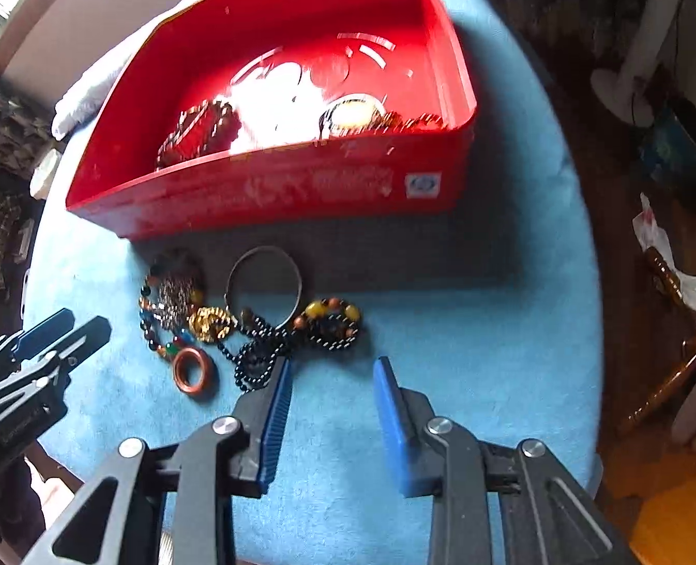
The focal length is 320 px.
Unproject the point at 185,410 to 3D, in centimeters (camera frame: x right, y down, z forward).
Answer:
(-10.0, 7.9, 16.6)

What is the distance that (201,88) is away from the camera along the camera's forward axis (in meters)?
0.23

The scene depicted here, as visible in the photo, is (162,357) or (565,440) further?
(162,357)

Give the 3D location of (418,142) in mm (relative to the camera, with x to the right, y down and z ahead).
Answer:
(25, -50, 104)

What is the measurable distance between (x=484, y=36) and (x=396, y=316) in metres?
0.23

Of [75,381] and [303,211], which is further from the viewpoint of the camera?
[75,381]

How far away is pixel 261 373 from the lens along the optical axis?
157 mm

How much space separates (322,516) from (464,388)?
0.328ft

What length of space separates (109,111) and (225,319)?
0.661 ft

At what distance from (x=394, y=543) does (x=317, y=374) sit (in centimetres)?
10.2

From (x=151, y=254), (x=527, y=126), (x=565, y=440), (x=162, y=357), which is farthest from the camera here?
(x=151, y=254)

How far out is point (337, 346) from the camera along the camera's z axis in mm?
145

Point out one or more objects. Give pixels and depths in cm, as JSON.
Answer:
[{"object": "blue cloth", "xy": [460, 343], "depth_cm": 14.2}]

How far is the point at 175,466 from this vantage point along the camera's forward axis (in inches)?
2.34

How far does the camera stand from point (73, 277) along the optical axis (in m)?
0.22

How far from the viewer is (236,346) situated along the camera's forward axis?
0.550 ft

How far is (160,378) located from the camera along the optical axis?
0.17m

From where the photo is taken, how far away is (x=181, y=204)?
0.502 feet
